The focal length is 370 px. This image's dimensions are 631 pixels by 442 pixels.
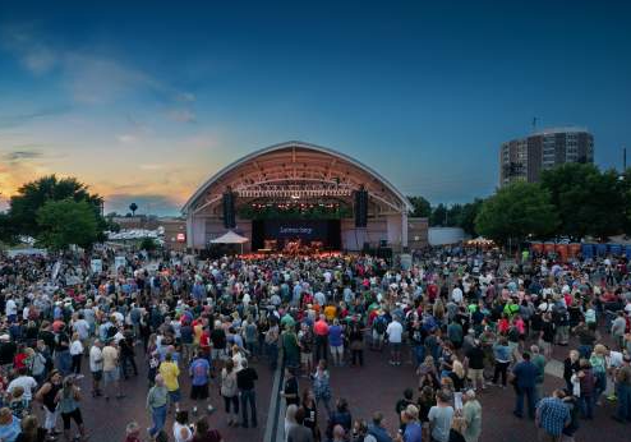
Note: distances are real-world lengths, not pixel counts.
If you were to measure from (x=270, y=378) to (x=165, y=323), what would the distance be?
10.2 ft

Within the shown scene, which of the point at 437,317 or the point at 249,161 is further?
the point at 249,161

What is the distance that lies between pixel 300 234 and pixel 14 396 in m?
34.7

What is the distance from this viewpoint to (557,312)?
11859 mm

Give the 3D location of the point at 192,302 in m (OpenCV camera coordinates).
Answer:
(-4.39, 2.88, 12.79)

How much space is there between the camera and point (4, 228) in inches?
1484

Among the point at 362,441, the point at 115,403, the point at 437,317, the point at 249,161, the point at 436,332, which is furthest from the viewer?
the point at 249,161

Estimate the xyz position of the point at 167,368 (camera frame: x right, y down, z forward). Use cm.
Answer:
(-280, 279, 677)

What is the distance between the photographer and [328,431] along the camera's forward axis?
5.65 meters

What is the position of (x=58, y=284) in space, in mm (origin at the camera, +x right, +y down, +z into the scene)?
(-13510, 3326, 18263)

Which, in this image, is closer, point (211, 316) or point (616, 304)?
point (211, 316)

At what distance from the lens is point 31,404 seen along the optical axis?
675cm

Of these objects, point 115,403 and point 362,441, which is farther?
point 115,403

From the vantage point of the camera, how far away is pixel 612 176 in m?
37.2

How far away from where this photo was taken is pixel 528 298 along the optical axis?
1286 centimetres

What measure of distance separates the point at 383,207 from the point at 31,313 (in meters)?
33.9

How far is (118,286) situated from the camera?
53.4 feet

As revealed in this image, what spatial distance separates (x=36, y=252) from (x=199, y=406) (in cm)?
3556

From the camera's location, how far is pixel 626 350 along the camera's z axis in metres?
8.34

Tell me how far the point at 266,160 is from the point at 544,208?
25.6 meters

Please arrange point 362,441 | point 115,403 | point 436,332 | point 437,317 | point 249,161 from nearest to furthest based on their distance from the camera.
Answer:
point 362,441, point 115,403, point 436,332, point 437,317, point 249,161

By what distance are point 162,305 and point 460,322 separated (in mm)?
9037

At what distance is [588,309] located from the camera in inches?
475
